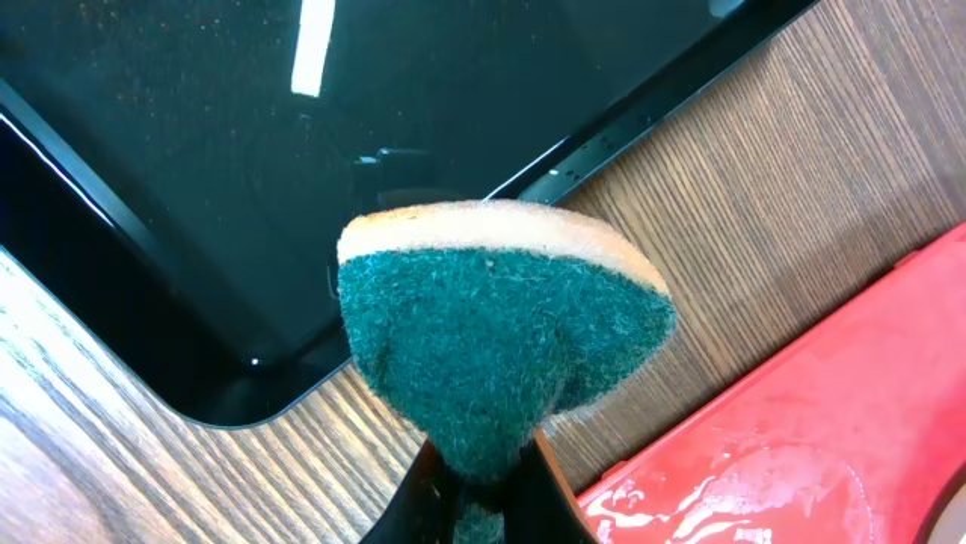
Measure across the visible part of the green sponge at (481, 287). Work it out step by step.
Real span ≈ 4.2 cm
Edges: (418, 206), (575, 408)
Span in pixels = √((575 - 418)² + (408 - 206)²) = 256 px
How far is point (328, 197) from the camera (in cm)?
18.1
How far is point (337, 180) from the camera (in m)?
0.181
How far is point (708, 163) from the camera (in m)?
0.207
